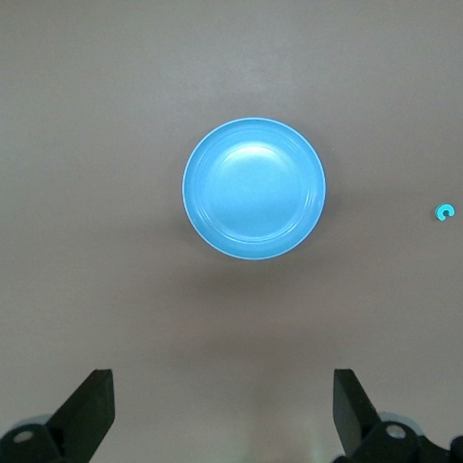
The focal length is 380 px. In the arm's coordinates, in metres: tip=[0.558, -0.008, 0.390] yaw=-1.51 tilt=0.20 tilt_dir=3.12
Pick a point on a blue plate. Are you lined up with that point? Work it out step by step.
Blue plate: at (255, 185)
Going straight down, the gripper lands at: (244, 203)
Offset right in the image ~ 0.015 m
Offset up in the image ~ 0.025 m
Image right, in the arm's axes = (cos(yaw), sin(yaw)) = (cos(-1.51), sin(-1.51)) = (0.061, -0.998)
Image up, in the arm's axes = (-sin(yaw), cos(yaw)) = (0.998, 0.061)
Move = offset right * image right + offset up * image up = 0.015 * (0.061, -0.998) + 0.025 * (0.998, 0.061) = (0.026, -0.013) m
Goal = tip + move = (0.558, -0.008) + (0.026, -0.013) = (0.584, -0.021) m
Distance to move = sqrt(0.026**2 + (-0.013)**2) = 0.029 m
Lined up (within 0.02 m)? 0.029 >= 0.02, so no
